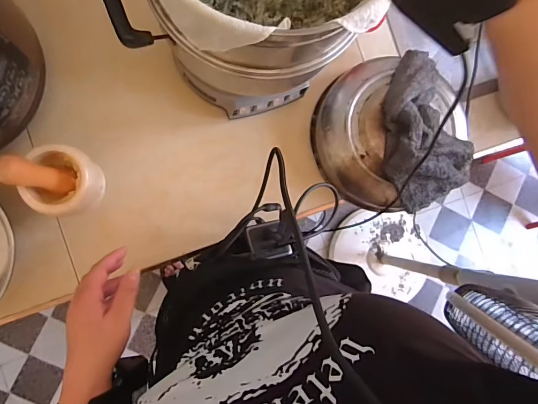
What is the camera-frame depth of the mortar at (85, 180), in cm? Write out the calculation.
Edges: (16, 187), (106, 187)
Actual size across the view ≈ 13.5 cm
Apparent size = 106 - 16 = 90 px
Focal length ≈ 370 px
Depth = focal length · actual size / apparent size = 370 · 13.5 / 90 = 55.5 cm
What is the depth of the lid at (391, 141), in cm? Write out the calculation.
Edges: (310, 143), (472, 143)
Actual size across the view ≈ 27.1 cm
Apparent size = 472 - 310 = 162 px
Depth = focal length · actual size / apparent size = 370 · 27.1 / 162 = 61.9 cm
